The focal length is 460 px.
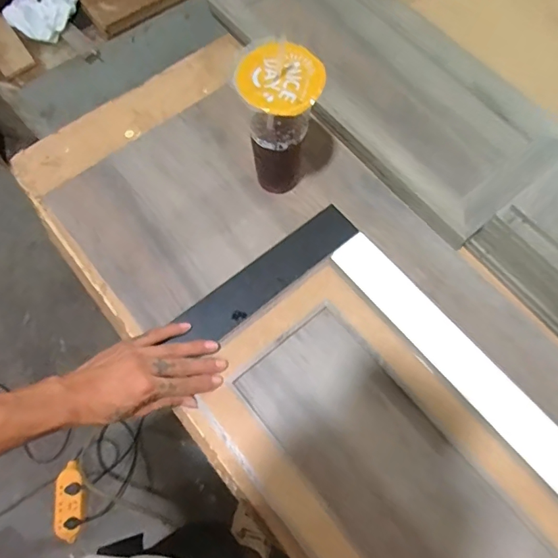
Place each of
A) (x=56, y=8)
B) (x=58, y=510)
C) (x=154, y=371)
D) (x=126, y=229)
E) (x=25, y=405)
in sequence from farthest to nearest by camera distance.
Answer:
(x=56, y=8), (x=58, y=510), (x=126, y=229), (x=154, y=371), (x=25, y=405)

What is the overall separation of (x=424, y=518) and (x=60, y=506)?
1.075 m

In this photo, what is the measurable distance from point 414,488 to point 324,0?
678 mm

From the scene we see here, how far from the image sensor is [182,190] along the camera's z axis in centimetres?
62.6

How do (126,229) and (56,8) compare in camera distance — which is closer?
(126,229)

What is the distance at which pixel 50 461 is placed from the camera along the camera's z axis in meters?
1.250

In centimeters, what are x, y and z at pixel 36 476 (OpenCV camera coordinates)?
(-65.6, 53.5, 123.8)

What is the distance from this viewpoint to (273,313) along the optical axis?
1.775 ft

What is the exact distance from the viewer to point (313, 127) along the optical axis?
0.649 m

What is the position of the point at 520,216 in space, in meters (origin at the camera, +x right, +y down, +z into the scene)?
(0.269, -0.069, 0.510)

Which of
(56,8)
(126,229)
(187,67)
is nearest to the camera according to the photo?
(126,229)

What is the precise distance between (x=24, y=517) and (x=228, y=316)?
3.556 feet

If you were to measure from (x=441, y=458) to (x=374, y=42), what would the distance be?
0.552 metres

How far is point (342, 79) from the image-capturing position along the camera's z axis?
24.10 inches

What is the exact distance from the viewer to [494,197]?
1.878 feet

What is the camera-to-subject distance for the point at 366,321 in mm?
538

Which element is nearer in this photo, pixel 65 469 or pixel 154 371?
pixel 154 371

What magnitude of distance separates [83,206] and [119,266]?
0.109 m

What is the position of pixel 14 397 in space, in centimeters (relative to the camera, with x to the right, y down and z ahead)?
(-24.1, 10.8, 41.6)

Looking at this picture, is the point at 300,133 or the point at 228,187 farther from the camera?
the point at 228,187

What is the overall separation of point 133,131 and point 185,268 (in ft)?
0.744

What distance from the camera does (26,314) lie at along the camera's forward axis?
4.762ft

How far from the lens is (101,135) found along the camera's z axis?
2.118 feet
